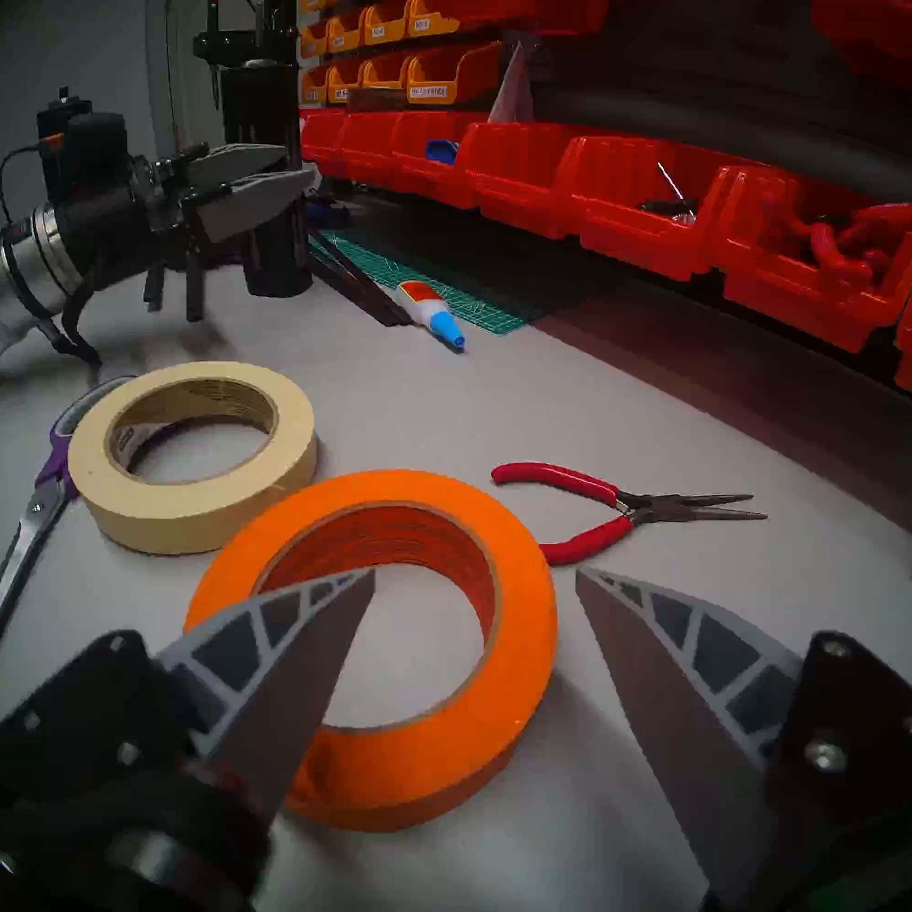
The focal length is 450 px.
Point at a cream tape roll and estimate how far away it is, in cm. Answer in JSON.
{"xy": [179, 517], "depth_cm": 16.7}
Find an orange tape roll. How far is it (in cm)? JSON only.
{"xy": [387, 777], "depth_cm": 9.8}
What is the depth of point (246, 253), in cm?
39.0
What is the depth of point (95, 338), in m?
0.33
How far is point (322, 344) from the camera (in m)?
0.34
